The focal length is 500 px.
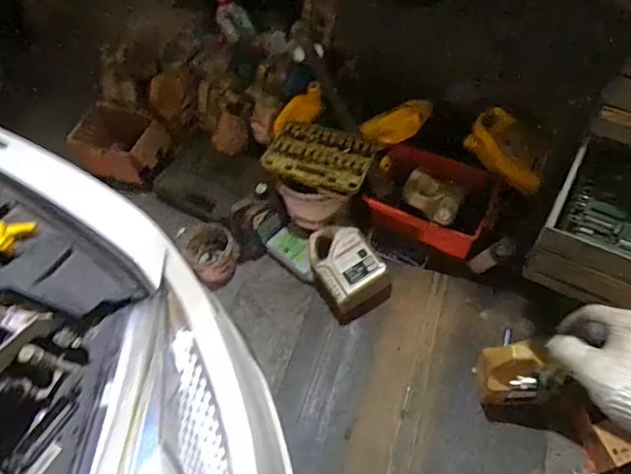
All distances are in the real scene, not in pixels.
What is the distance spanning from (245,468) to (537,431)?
3.347 feet

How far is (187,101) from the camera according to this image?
81.05 inches

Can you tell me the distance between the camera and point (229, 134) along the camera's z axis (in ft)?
6.356

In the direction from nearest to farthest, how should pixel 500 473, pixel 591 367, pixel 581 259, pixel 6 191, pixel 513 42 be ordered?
pixel 591 367 → pixel 6 191 → pixel 581 259 → pixel 500 473 → pixel 513 42

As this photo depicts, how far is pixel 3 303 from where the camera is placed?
2.219ft

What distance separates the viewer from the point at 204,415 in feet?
2.194

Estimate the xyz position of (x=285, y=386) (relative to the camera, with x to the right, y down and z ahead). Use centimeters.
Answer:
(-8.3, 44.7, 151.0)

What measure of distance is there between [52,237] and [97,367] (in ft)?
0.727

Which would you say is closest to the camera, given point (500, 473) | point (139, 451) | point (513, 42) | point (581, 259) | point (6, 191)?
point (139, 451)

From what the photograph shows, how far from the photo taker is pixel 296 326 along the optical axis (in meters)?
1.615

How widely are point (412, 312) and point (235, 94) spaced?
3.484ft

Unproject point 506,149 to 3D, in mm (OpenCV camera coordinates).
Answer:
(620, -282, 1561)

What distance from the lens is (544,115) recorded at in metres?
1.453

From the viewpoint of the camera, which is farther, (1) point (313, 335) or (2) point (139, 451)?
(1) point (313, 335)

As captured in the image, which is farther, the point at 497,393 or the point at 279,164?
the point at 279,164

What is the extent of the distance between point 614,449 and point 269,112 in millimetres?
1581

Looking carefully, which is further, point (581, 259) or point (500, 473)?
point (500, 473)

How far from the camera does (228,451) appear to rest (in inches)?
24.68

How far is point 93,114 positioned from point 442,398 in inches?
64.15

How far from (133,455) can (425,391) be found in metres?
1.048

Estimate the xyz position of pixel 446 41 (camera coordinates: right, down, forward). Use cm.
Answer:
(42.3, -62.6, 156.6)

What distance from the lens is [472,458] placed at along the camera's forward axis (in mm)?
1313

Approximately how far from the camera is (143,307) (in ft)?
2.280
